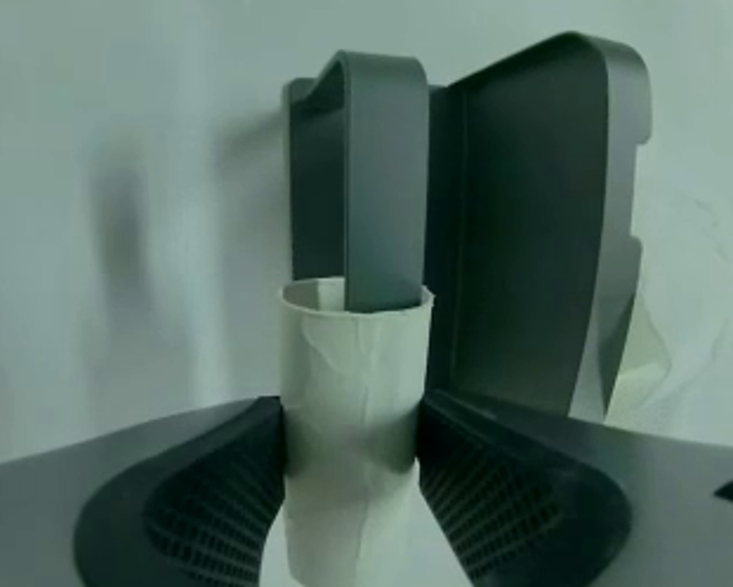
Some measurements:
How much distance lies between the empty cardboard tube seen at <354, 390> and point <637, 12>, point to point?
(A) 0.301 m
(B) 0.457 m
A

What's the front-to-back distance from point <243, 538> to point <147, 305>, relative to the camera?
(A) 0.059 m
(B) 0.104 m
A

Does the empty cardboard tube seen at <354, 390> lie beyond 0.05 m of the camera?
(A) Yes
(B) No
A

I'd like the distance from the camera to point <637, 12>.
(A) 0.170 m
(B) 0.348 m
A

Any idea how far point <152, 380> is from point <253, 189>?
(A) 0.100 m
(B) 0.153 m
A

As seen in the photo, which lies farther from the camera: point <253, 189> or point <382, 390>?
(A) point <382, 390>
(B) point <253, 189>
B

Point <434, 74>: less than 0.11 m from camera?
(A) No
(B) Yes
A

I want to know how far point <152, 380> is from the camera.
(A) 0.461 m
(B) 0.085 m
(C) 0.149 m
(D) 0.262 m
C

